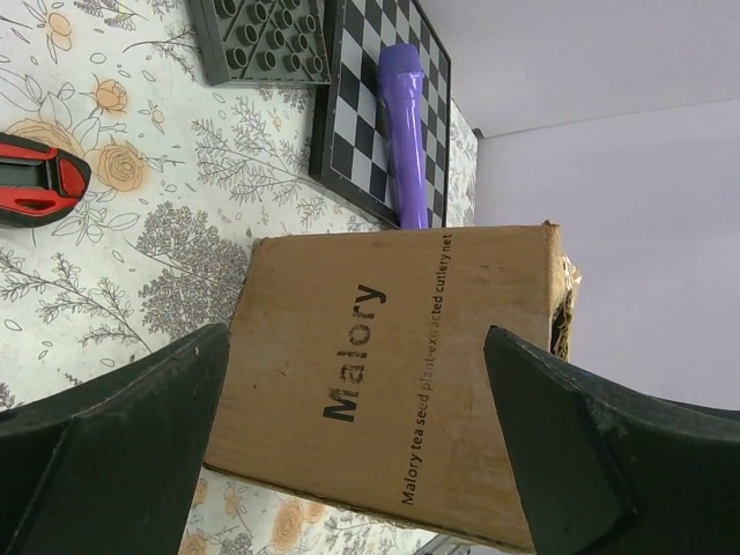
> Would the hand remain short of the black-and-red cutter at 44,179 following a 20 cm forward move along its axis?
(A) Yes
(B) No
B
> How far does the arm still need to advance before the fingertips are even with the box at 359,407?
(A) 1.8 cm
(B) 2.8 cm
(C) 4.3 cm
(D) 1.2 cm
B
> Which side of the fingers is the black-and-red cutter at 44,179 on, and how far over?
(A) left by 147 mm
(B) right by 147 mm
A
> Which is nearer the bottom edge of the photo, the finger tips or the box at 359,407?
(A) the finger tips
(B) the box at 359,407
B
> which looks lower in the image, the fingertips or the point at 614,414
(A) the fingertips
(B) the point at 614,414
B
